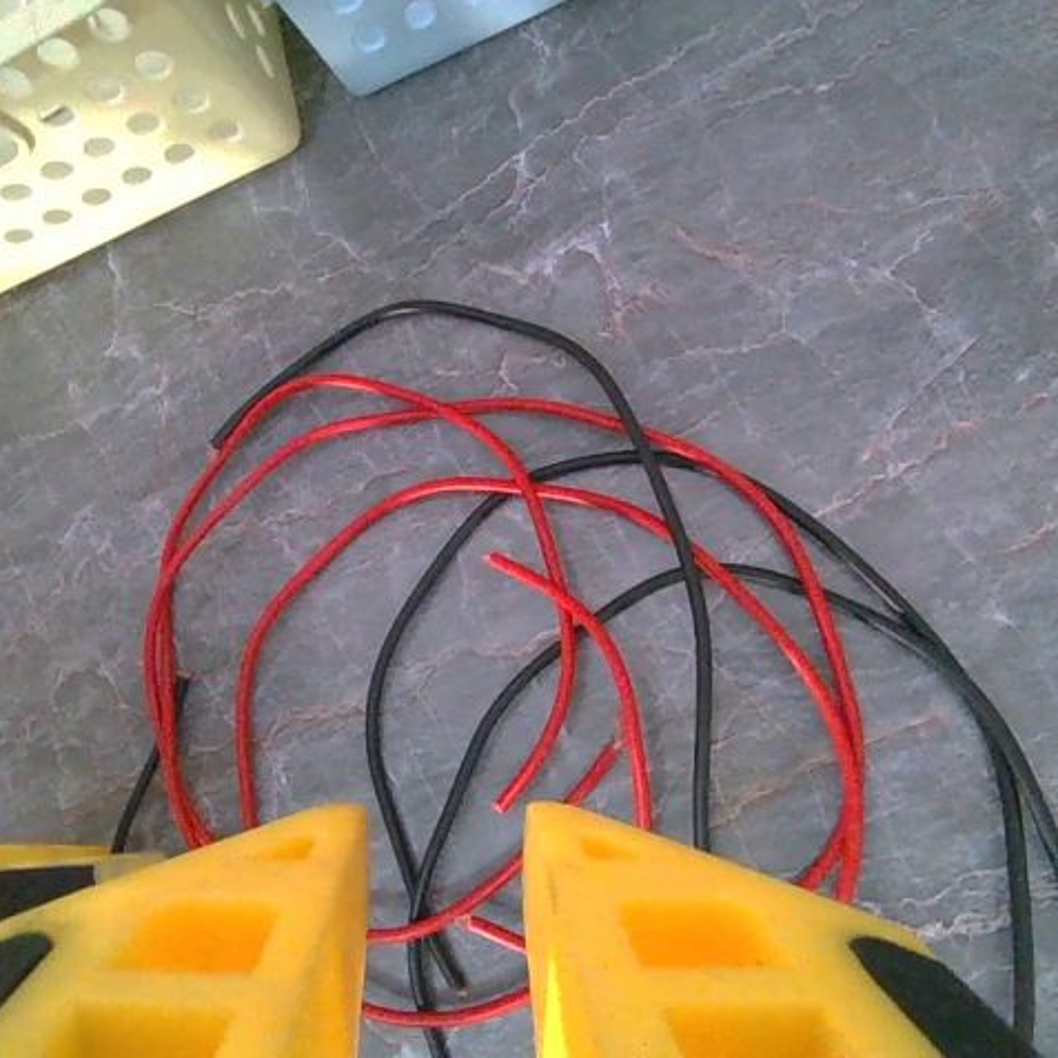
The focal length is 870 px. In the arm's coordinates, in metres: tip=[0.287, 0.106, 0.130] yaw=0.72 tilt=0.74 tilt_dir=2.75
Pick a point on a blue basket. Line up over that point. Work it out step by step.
Blue basket: pixel (375, 38)
Where the gripper would land: (629, 765)
Offset right in the image: about -0.056 m
Offset up in the image: about 0.188 m
Image right, in the arm's axes = (cos(yaw), sin(yaw)) = (cos(0.72), sin(0.72)) = (0.752, 0.659)
Image up, in the arm's axes = (-sin(yaw), cos(yaw)) = (-0.659, 0.752)
Move = offset right * image right + offset up * image up = -0.056 * (0.752, 0.659) + 0.188 * (-0.659, 0.752) = (-0.166, 0.104) m
Target = tip + move = (0.287, 0.106) + (-0.166, 0.104) = (0.121, 0.210) m
Distance to move = sqrt((-0.166)^2 + 0.104^2) = 0.196 m
Lined up already (within 0.02 m)? 0.196 >= 0.02, so no
